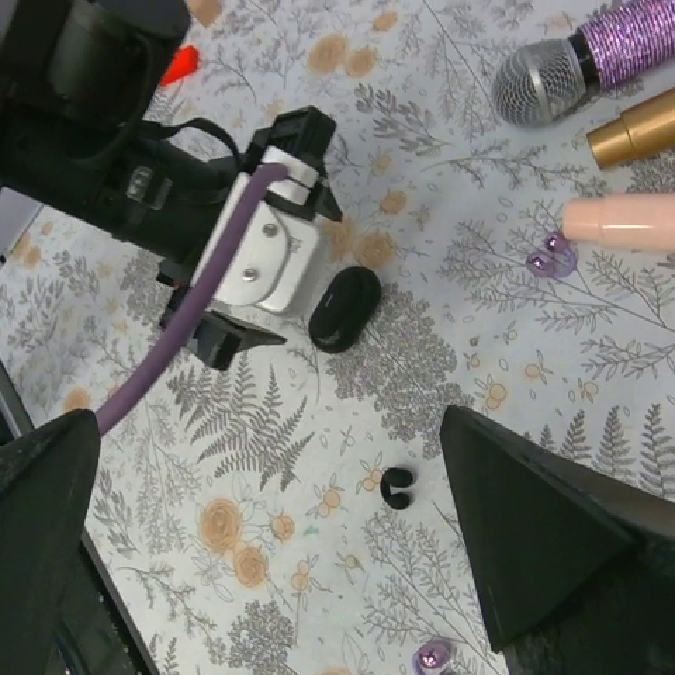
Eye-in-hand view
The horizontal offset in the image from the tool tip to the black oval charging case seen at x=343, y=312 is 5cm right.
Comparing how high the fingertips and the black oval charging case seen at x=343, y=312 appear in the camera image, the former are lower.
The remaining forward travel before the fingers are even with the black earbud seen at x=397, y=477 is 10cm.
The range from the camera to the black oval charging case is 43cm.
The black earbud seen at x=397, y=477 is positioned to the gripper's right.
